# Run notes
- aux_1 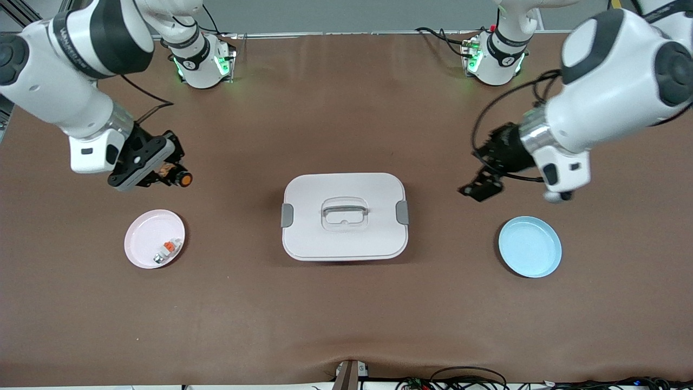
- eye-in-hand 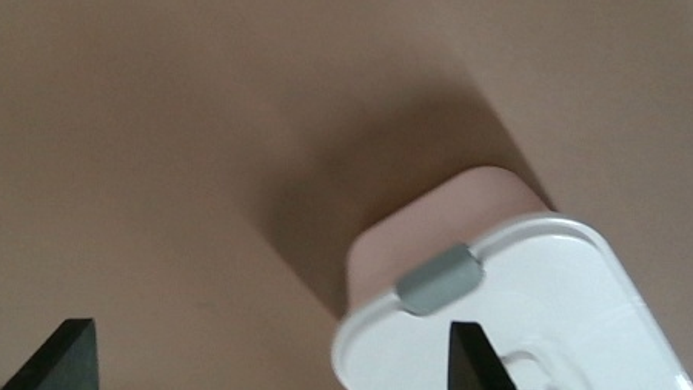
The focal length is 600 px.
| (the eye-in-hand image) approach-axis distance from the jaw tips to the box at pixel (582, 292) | 11 inches |
